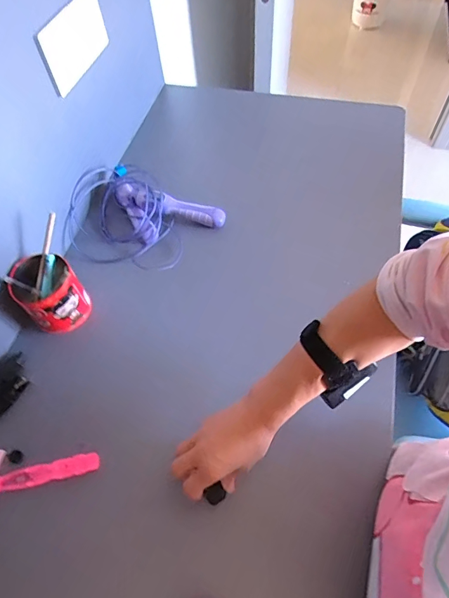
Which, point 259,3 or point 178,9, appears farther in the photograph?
point 178,9

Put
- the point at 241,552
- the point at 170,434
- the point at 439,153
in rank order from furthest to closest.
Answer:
the point at 439,153, the point at 170,434, the point at 241,552

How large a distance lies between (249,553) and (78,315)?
408 millimetres

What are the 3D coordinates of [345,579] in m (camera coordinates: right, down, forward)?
(0.148, 0.343, 0.491)

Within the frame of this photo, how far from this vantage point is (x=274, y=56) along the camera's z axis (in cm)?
224.8

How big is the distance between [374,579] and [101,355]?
0.461 meters

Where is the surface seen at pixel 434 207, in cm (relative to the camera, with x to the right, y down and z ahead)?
(48.3, -21.1, 92.4)

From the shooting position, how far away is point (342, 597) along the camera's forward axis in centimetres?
48.3

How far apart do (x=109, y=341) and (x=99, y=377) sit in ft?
0.194

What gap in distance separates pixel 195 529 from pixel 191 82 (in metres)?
1.381

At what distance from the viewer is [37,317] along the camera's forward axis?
590 mm

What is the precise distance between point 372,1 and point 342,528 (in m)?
2.464

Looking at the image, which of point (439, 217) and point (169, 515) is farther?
point (439, 217)

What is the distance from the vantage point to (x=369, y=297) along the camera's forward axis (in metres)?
0.393

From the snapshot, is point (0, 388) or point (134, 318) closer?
point (0, 388)

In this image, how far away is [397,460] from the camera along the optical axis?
0.492m

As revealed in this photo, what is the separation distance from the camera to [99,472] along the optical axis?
515 mm

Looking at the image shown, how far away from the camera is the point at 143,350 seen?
0.671m

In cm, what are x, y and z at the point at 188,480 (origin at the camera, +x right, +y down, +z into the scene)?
(-4.1, 20.6, 45.5)

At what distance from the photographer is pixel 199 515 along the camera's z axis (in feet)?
1.688

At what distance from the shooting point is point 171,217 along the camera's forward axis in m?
0.736

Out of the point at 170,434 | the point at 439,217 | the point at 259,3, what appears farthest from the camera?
the point at 259,3

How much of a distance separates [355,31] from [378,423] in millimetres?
2394
